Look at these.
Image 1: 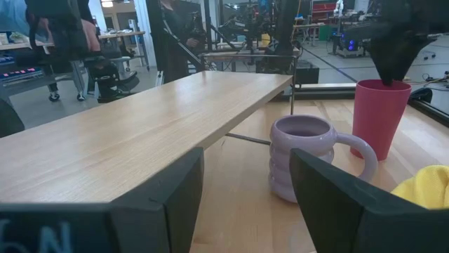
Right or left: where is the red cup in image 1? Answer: Right
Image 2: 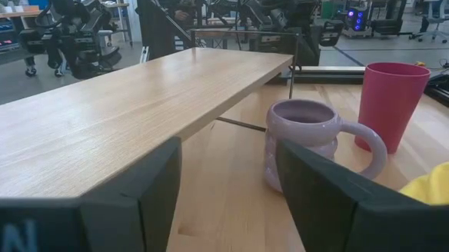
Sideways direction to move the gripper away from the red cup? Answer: Left
